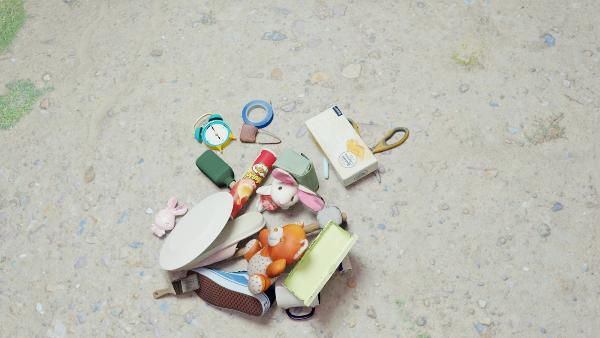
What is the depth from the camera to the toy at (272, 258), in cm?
98.7
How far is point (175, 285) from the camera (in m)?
1.062
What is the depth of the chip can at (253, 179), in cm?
115.0
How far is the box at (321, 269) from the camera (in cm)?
96.0
